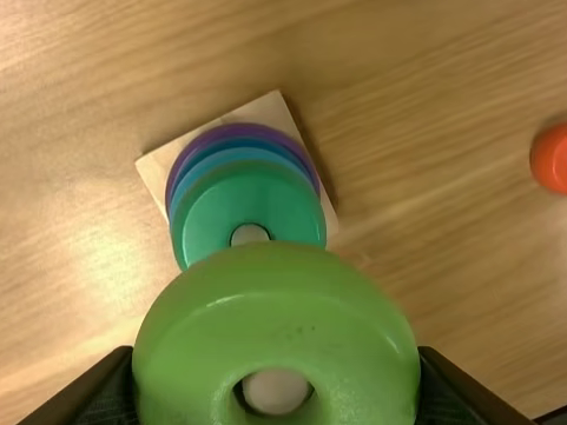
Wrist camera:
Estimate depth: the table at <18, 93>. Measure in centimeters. 23.7 centimeters
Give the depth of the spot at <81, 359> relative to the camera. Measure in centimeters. 27.6 centimeters
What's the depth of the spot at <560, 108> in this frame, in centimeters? 27.7 centimeters
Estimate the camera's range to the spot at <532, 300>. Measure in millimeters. 306 millimeters
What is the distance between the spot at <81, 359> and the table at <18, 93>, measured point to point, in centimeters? 15.9 centimeters
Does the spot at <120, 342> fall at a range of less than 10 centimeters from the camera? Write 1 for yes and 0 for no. 0
